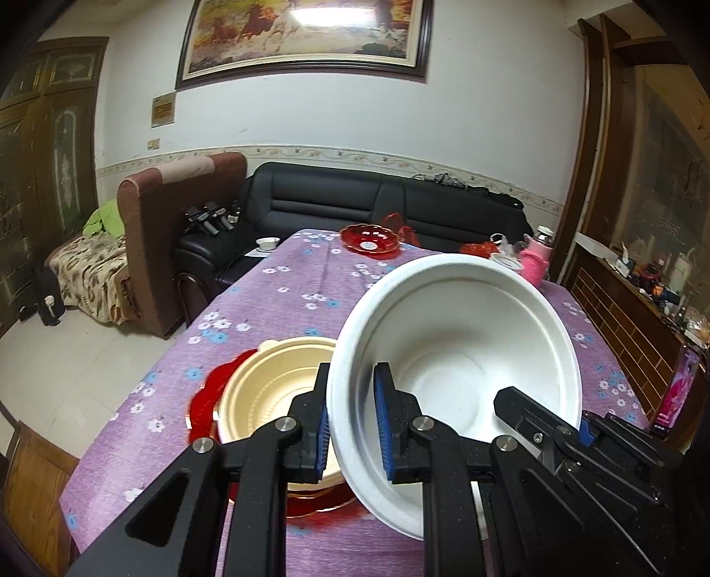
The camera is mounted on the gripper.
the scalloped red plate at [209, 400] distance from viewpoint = 24.7 centimetres.
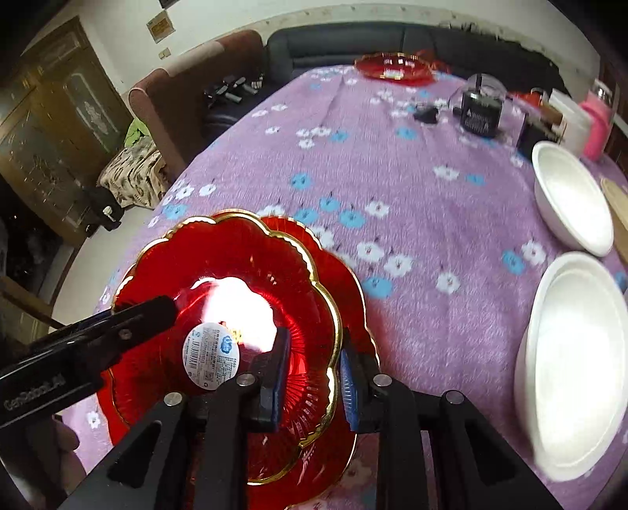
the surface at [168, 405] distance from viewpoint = 5.7 centimetres.
